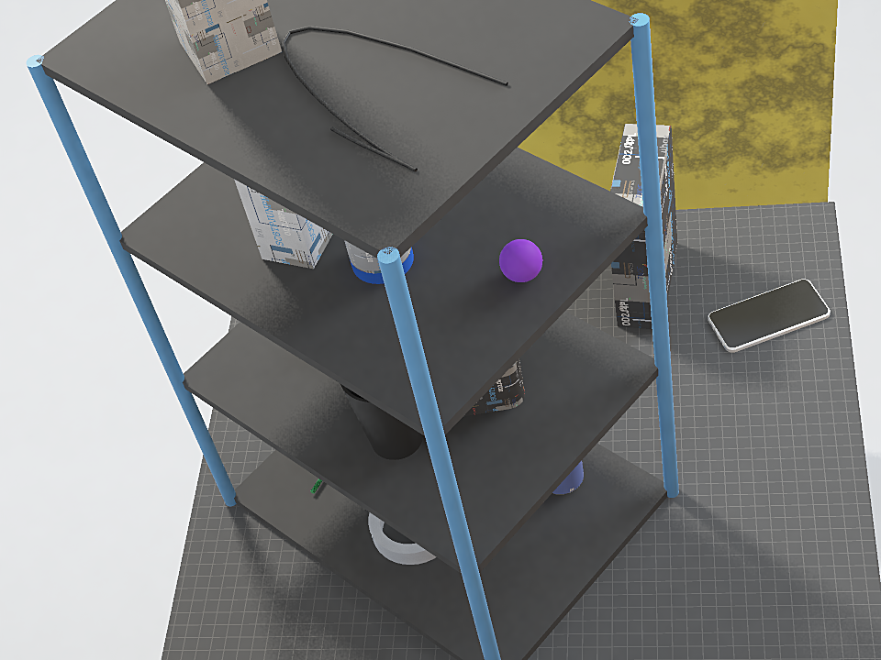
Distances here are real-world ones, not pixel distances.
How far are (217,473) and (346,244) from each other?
0.514 meters

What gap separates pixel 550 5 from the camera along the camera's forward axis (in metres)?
1.349

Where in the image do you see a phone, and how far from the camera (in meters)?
(768, 315), 1.988 meters

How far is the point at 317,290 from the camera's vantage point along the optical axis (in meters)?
1.493

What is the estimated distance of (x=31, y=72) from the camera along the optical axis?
1409mm

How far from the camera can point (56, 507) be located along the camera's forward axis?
3000mm

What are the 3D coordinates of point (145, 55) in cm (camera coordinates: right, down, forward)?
(-25.9, -24.2, 138.9)

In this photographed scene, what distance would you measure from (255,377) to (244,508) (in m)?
0.249

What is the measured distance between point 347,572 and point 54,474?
4.515 feet

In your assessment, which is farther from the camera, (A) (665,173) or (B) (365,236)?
(A) (665,173)

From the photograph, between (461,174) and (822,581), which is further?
(822,581)

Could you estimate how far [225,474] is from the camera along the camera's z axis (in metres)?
1.891

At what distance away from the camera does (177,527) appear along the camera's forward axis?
2.928 meters

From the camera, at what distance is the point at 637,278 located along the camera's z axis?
1.942 metres

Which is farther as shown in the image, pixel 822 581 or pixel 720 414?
pixel 720 414

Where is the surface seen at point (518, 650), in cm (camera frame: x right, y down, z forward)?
(8.5, 35.2, 173.5)

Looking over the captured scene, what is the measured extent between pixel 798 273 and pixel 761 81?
0.302 m

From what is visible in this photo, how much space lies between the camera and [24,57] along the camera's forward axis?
3.917 meters
